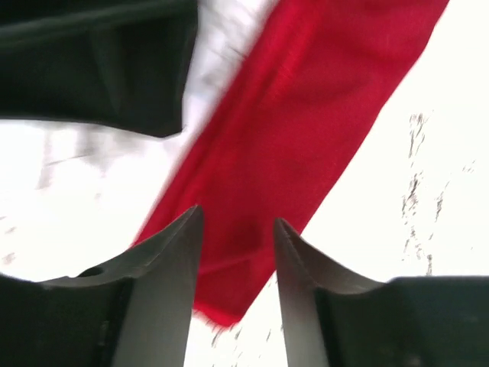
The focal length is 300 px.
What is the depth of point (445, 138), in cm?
18.8
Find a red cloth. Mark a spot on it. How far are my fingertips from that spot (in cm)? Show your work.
Where the fingertips would meet: pixel (233, 225), depth ~ 14.9 cm
Red cloth: pixel (302, 102), depth ~ 16.9 cm
Ahead = object depth - fingertip depth = 16.9 - 14.9 = 2.0 cm
Right of the fingertips ~ 3.8 cm
Down from the fingertips ~ -6.6 cm
Distance = sqrt(ahead**2 + right**2 + down**2) = sqrt(2.0**2 + 3.8**2 + (-6.6)**2) = 7.9 cm
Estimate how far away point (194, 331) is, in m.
0.22
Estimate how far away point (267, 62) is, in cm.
16.3
